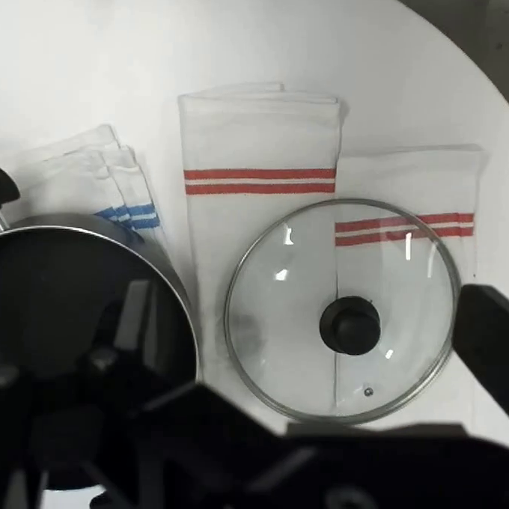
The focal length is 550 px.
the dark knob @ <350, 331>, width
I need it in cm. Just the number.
6
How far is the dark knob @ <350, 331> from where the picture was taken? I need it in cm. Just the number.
54
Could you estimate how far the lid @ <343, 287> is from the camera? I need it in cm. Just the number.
58
